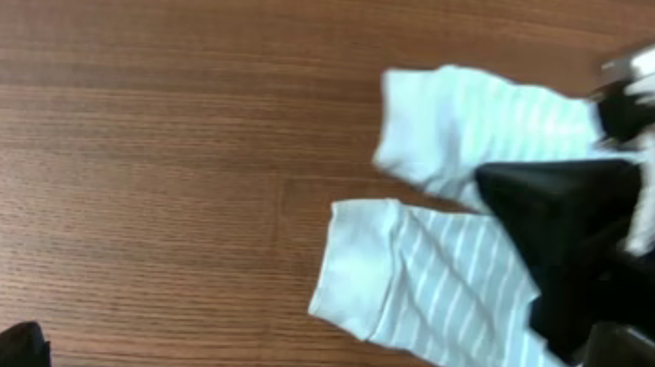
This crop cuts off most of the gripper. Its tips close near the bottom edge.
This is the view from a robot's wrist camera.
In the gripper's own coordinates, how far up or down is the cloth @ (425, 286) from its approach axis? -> down 0.137 m
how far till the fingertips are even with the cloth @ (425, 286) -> 0.181 m
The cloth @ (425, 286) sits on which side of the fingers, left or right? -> right
